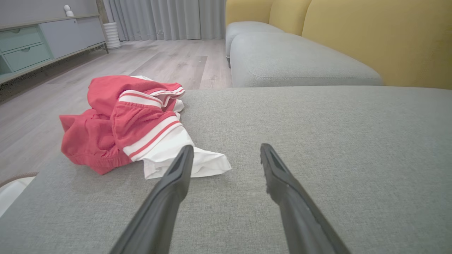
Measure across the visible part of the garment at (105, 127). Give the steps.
Real size ~ 14.6 cm
Edges: (63, 127), (183, 127)
Size in the image = 183 - 63 = 120 px
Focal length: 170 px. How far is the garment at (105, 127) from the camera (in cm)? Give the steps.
Depth = focal length * real size / size in the image = 170 * 14.6 / 120 = 20.7 cm
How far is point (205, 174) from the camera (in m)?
0.212
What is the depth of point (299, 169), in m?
0.217
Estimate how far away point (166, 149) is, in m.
0.201
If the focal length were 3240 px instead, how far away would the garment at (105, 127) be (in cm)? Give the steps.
Depth = focal length * real size / size in the image = 3240 * 14.6 / 120 = 394.2 cm
